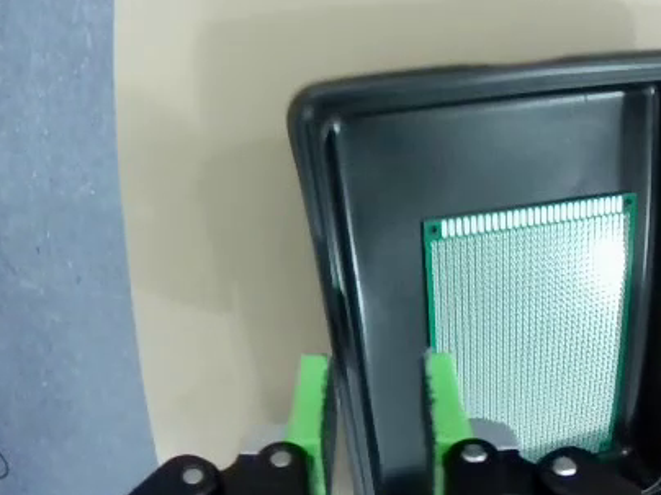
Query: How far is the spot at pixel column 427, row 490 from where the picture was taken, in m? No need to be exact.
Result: 0.23
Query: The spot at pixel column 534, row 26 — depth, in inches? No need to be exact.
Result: 7
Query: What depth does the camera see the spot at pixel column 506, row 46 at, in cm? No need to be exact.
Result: 17
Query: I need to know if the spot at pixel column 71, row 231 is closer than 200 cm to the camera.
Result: yes
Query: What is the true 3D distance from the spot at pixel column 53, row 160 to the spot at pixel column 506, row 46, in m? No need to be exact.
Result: 1.06
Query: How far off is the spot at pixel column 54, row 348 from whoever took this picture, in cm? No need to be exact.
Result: 118
